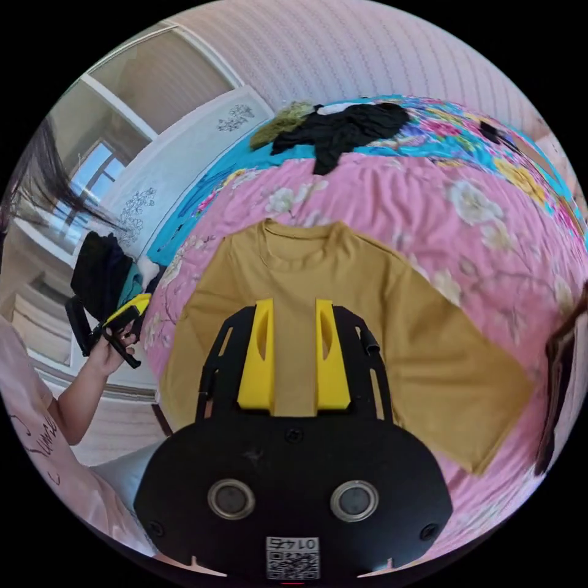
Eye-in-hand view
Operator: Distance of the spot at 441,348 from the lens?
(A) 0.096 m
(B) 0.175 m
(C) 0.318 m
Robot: B
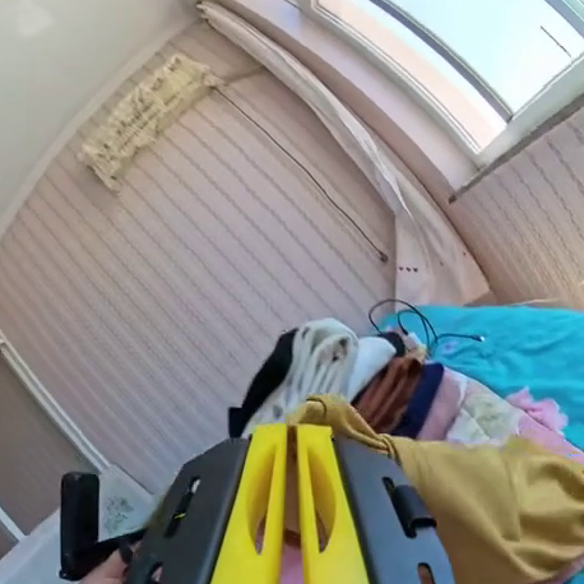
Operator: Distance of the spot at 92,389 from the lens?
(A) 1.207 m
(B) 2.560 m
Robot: B
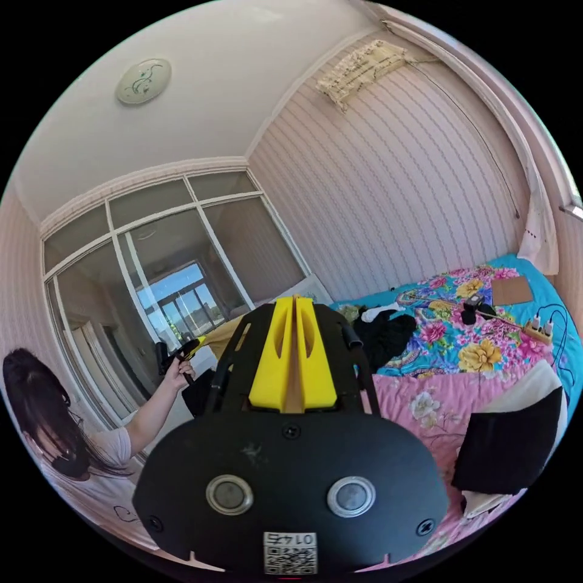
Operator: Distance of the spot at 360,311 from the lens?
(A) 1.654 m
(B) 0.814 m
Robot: A
